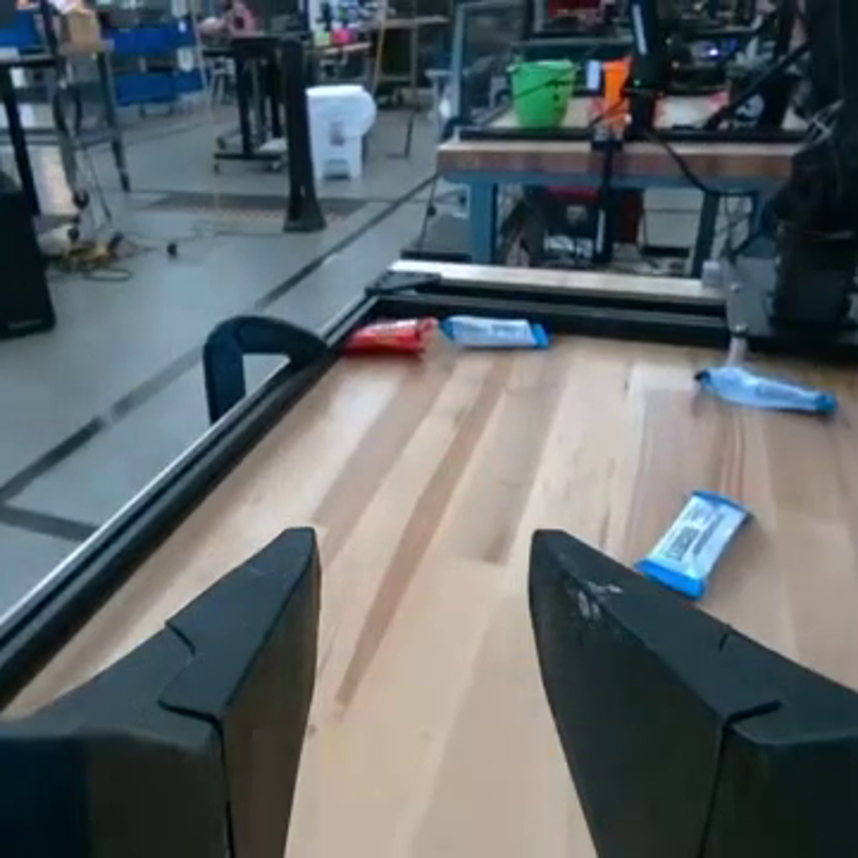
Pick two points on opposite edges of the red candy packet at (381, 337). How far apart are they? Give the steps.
Physical size ≈ 6.4 cm
Edges: (351, 337), (427, 337)
Size in pixels = 427 - 351 = 76 px
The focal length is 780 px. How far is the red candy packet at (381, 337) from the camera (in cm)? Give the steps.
Depth = focal length × physical size / size in pixels = 780 × 6.4 / 76 = 65.7 cm
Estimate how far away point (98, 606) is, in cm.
38.3
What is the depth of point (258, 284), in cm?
368.7
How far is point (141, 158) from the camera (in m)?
6.027
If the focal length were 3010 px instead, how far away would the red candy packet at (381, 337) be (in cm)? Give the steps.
Depth = focal length × physical size / size in pixels = 3010 × 6.4 / 76 = 253.5 cm
